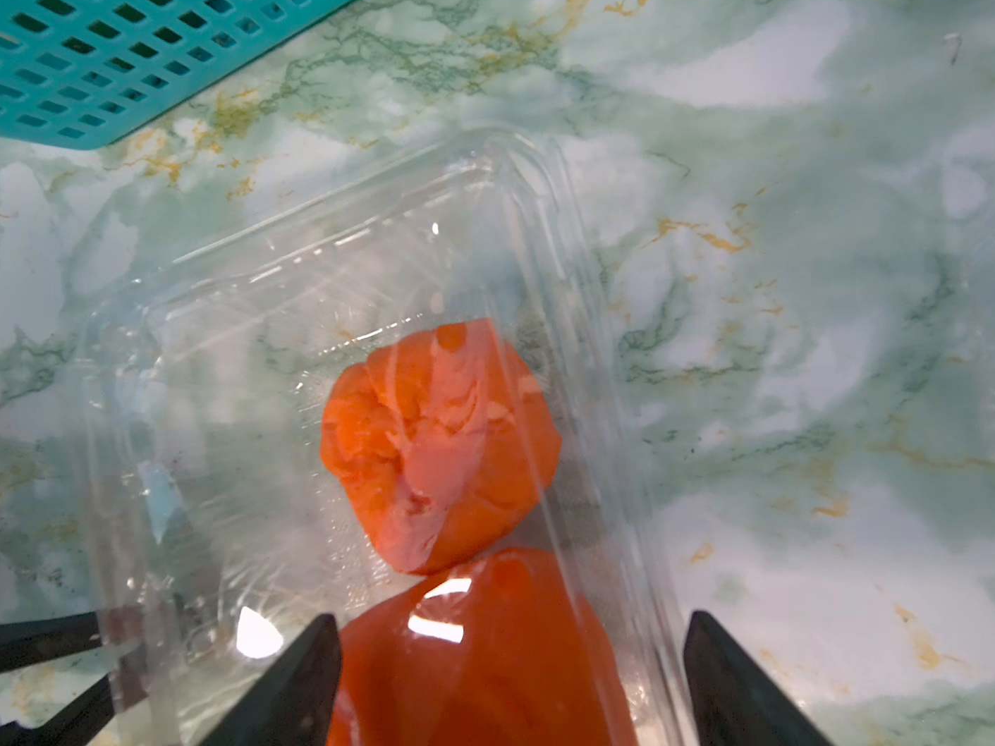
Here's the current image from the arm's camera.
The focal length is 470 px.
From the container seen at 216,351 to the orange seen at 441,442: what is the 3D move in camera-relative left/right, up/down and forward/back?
Right: 3.9 inches, then down: 1.0 inches, then back: 2.6 inches
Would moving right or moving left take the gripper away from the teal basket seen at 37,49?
Right
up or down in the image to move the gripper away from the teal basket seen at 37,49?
Down
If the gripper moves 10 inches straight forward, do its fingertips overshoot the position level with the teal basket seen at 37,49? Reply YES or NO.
YES
